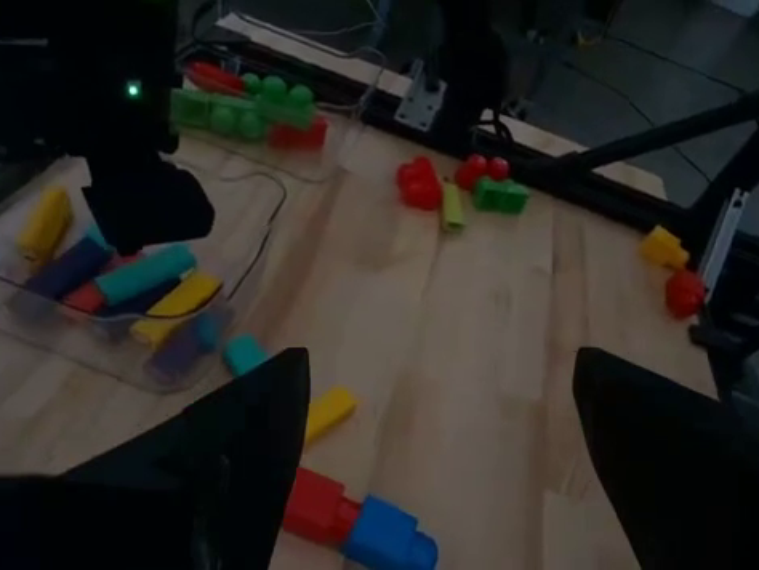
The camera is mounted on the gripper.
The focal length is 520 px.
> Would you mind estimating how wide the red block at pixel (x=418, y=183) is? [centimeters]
5 centimeters
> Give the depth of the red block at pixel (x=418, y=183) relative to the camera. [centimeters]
61 centimeters
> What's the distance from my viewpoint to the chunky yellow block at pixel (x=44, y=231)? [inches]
17 inches
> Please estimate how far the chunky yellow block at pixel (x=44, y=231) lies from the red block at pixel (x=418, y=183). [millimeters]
374 millimeters
